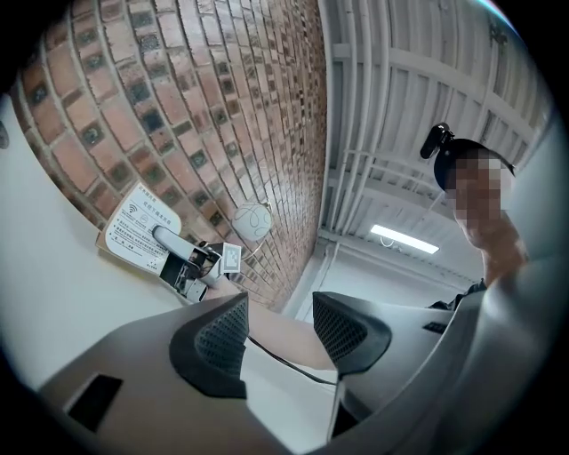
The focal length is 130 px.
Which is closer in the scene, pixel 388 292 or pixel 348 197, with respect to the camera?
pixel 348 197

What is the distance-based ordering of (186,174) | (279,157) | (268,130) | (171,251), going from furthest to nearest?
1. (279,157)
2. (268,130)
3. (186,174)
4. (171,251)

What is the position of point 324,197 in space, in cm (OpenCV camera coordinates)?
(67.9, -44.5, 204.8)

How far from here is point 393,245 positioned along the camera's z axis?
2.497 meters

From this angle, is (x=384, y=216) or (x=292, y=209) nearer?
(x=292, y=209)

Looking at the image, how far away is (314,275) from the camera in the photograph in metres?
2.999

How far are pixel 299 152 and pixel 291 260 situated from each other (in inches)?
46.82

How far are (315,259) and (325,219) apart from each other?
1.051m

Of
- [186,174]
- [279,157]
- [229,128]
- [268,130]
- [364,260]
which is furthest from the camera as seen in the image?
[364,260]

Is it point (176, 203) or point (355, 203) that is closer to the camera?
point (176, 203)

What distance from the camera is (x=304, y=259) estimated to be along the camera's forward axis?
96.65 inches

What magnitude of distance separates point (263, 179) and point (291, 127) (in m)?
0.351

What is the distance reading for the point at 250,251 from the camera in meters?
0.711

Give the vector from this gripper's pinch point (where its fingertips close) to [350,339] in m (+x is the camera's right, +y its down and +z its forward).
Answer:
(0.028, 0.006, -0.057)

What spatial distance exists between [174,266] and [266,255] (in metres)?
0.712

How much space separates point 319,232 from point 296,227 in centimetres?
159.8

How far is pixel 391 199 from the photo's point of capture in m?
1.696

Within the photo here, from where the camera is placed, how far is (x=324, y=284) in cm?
274.7

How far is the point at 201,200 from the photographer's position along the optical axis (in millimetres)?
369

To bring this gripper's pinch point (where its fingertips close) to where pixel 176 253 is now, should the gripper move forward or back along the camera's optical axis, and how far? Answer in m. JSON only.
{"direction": "forward", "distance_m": 0.085}

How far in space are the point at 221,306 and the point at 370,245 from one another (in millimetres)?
3333

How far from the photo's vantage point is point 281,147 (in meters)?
0.630

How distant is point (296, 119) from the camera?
0.646 metres

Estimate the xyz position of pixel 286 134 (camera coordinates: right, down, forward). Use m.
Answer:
(0.030, -0.479, 0.627)

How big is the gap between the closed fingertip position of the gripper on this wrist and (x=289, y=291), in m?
2.546

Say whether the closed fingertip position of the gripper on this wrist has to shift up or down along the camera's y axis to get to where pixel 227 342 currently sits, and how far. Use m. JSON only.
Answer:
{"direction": "down", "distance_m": 0.022}

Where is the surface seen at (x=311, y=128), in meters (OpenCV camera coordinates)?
(0.227, -0.726, 0.861)
